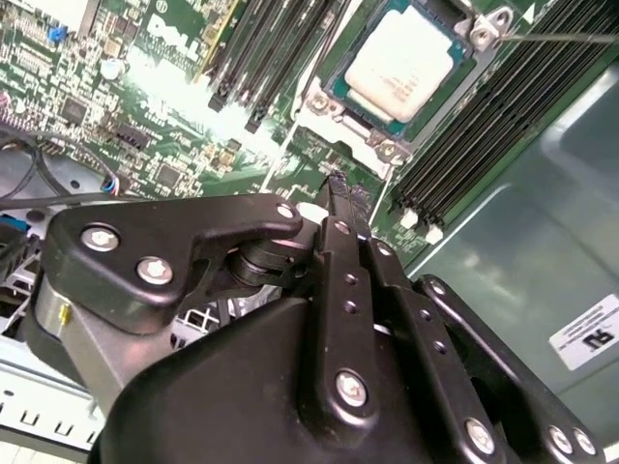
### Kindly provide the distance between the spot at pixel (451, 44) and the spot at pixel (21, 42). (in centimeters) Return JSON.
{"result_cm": 21.1}

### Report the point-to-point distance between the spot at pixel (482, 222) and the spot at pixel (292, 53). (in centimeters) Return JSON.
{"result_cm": 14.3}

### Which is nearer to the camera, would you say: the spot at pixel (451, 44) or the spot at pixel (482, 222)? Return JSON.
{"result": "spot at pixel (451, 44)"}

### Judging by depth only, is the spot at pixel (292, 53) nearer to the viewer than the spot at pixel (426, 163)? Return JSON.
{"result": true}

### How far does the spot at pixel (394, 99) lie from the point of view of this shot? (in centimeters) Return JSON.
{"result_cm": 19.6}

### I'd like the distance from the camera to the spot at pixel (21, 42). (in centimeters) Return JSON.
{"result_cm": 18.7}

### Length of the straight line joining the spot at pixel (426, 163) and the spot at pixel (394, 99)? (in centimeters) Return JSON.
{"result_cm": 4.5}

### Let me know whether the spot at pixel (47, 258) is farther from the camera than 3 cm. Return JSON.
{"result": true}

